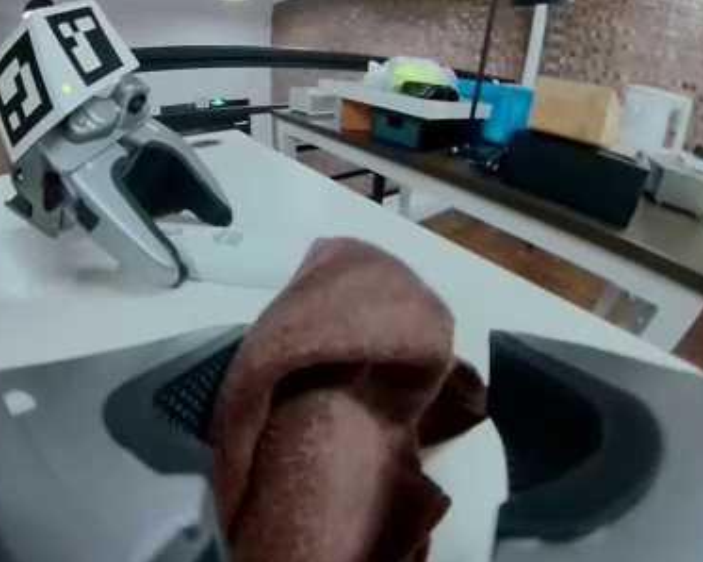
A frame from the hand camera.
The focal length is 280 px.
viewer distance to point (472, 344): 0.16 m
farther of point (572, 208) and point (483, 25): point (483, 25)
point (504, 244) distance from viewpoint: 1.66 m
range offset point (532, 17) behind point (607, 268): 1.08 m
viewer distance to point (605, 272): 0.31 m
